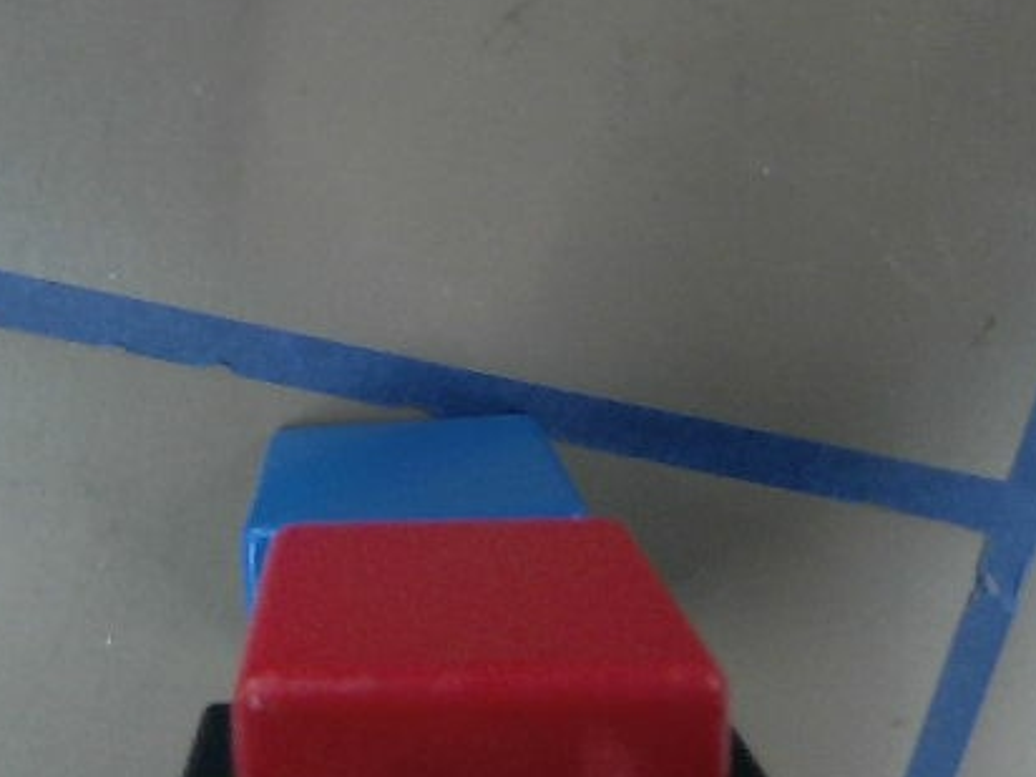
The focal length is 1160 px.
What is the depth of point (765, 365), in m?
0.209
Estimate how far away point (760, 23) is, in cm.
19.7
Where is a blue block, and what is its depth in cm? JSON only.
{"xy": [448, 468], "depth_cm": 18.4}
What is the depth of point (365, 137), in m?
0.199
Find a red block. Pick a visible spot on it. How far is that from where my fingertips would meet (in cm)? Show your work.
Where the fingertips would meet: at (460, 771), depth ≈ 16.0 cm
Red block: at (481, 738), depth ≈ 11.8 cm
Forward = object depth - fingertip depth = 11.8 - 16.0 = -4.2 cm
Right of the fingertips ≈ -0.1 cm
Down from the fingertips ≈ -1.9 cm
Distance = √(forward² + right² + down²) = √((-4.2)² + (-0.1)² + (-1.9)²) = 4.6 cm
